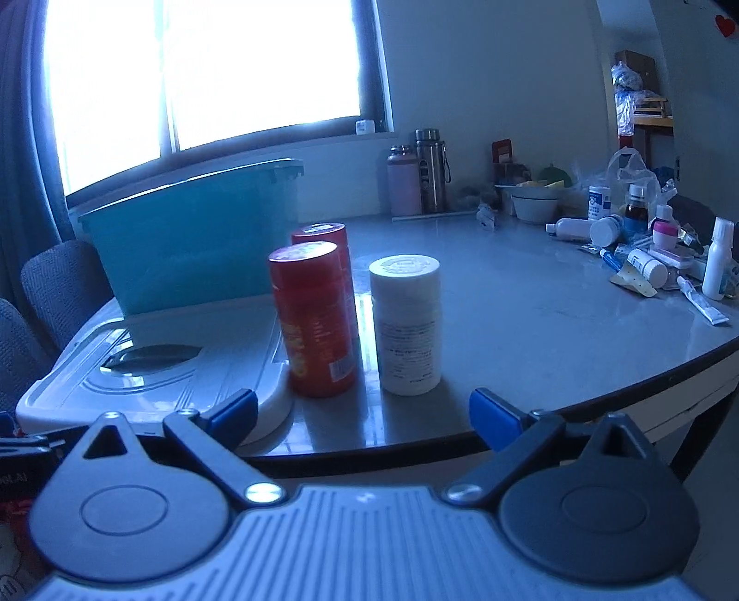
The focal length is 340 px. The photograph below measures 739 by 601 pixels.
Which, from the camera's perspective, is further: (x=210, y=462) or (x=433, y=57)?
(x=433, y=57)

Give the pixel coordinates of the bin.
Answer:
[194,231]

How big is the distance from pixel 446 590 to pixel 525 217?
2.658 ft

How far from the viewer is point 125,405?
232 mm

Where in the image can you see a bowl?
[536,201]

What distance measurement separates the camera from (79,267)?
0.800 metres

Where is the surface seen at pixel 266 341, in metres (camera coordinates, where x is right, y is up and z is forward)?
(-0.093, -0.028, 0.316)

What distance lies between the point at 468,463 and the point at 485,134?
3.170 feet

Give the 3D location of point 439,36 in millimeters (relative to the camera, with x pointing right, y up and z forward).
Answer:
(219, 806, 753)

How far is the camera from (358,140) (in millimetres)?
886

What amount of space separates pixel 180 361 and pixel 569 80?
1.300 m

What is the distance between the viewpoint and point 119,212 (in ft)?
1.112

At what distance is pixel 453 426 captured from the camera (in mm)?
212

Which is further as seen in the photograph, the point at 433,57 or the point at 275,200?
the point at 433,57

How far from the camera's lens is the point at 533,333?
0.993ft

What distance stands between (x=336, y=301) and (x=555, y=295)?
11.16 inches

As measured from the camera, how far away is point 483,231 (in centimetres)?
67.5

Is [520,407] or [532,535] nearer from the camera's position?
[532,535]

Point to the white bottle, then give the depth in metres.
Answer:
[407,324], 0.221 metres

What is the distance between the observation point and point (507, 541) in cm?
4.1
